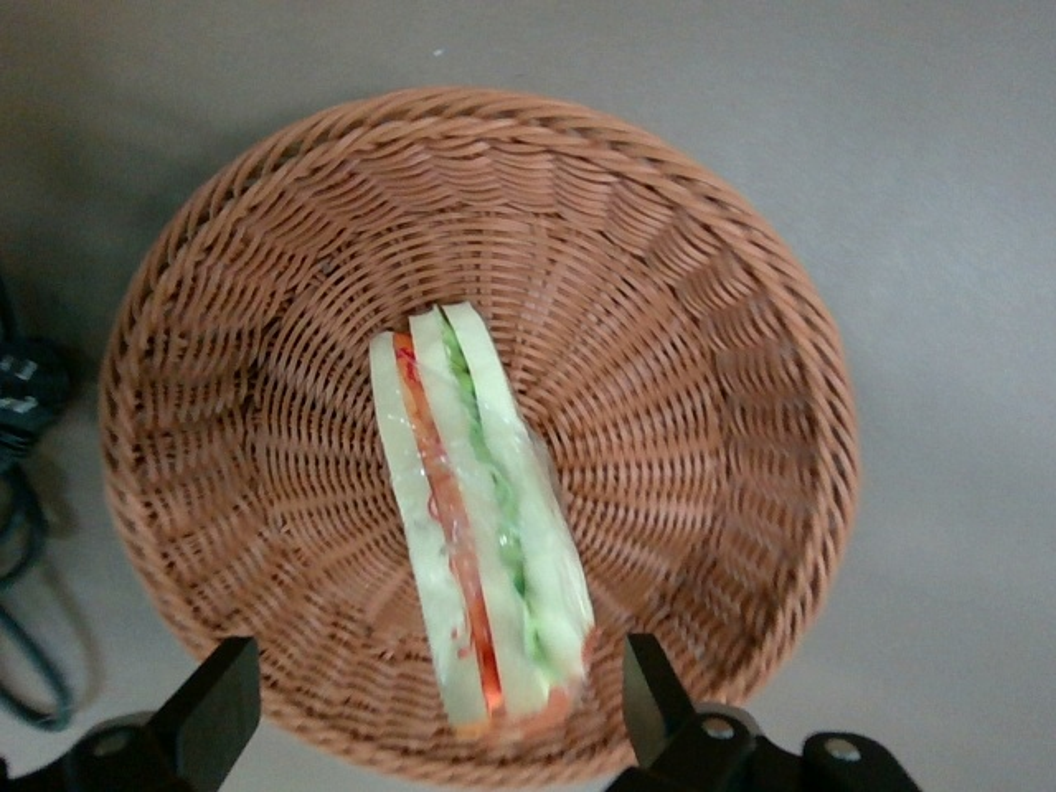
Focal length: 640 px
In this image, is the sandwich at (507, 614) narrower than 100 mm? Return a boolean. True
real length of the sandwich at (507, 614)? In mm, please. Roughly 159 mm
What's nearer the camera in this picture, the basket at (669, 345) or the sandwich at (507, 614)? The sandwich
